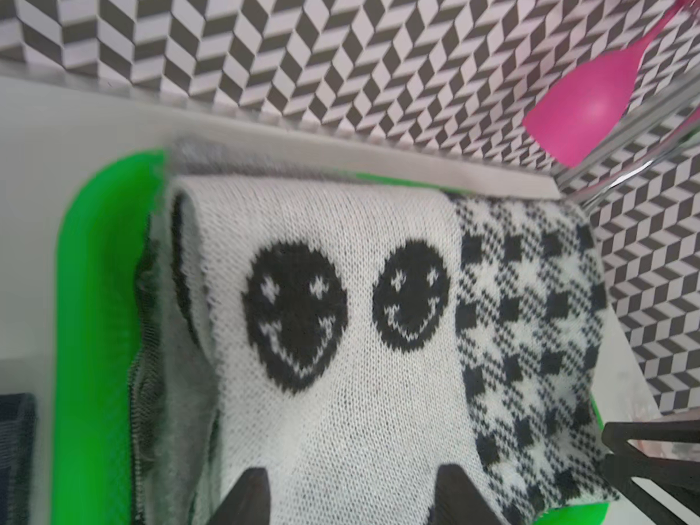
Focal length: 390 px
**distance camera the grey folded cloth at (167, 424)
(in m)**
0.179 m

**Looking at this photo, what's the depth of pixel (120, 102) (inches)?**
13.0 in

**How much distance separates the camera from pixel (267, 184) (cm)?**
19.1 cm

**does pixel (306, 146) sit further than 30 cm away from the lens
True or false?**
True

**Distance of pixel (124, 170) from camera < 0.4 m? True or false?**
True

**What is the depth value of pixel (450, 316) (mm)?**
267 mm

